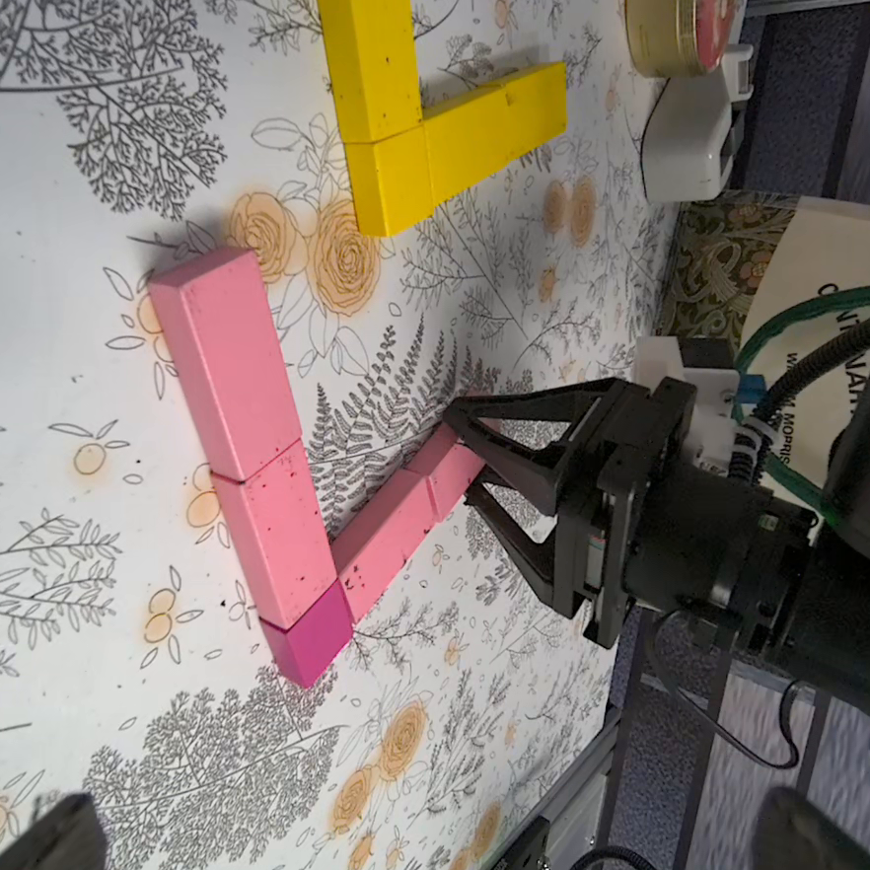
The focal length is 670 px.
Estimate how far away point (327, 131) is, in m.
0.224
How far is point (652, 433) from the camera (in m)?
0.253
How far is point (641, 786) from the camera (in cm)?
74.8
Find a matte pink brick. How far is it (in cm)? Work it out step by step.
Position in the image: (308, 646)
Edge pixels: (274, 659), (352, 617)
Apparent size = sqrt((352 - 274)^2 + (659 - 617)^2) = 89 px
Real size ≈ 3.3 cm
Distance from the camera = focal length * real size / apparent size = 670 * 3.3 / 89 = 24.8 cm
